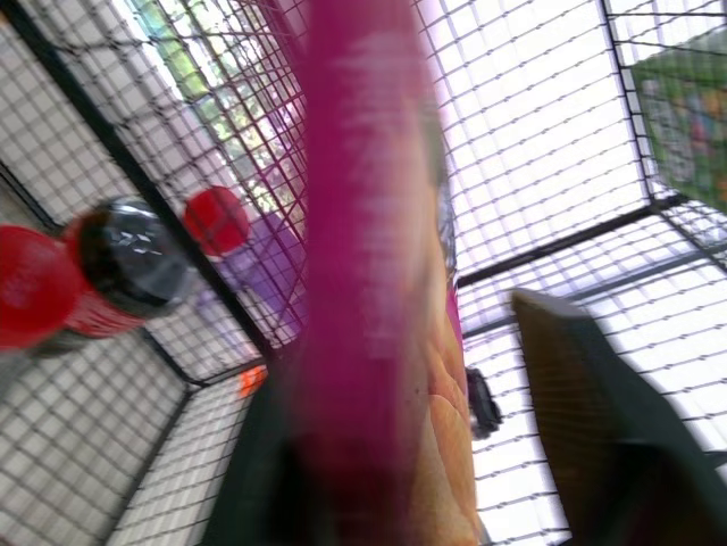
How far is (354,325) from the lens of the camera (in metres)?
0.071

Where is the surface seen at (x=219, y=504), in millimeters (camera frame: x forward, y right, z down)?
(62, -19, 32)

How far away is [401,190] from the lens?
0.077m

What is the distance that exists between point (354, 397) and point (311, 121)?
0.146ft

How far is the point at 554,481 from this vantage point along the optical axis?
0.078 meters

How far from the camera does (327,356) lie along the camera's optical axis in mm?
72

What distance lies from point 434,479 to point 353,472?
0.018m

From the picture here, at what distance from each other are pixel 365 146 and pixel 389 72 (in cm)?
1.3

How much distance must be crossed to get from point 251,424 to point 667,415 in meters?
0.063

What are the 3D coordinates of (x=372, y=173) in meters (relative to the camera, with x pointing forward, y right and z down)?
(0.074, 0.002, -0.016)

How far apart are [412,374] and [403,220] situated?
2.6 cm

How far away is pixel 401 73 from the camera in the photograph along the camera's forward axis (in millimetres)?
76

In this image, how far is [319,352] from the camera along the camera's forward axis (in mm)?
72

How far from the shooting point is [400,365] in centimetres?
7.4

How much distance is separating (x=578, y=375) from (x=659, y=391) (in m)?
0.012

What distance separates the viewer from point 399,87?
0.250 feet

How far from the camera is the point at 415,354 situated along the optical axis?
3.08 inches

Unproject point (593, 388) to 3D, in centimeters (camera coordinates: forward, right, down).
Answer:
(6.8, 3.6, 1.8)
